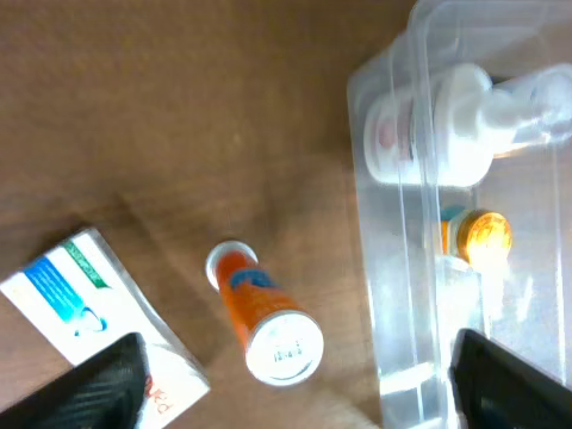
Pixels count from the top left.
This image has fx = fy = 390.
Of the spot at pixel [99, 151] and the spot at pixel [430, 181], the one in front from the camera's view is the spot at pixel [430, 181].
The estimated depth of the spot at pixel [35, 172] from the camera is 232 millimeters.
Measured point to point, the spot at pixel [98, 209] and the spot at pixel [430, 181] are 196 millimeters apart.
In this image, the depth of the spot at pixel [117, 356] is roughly 82 millimeters.
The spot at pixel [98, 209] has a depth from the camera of 243 millimeters.
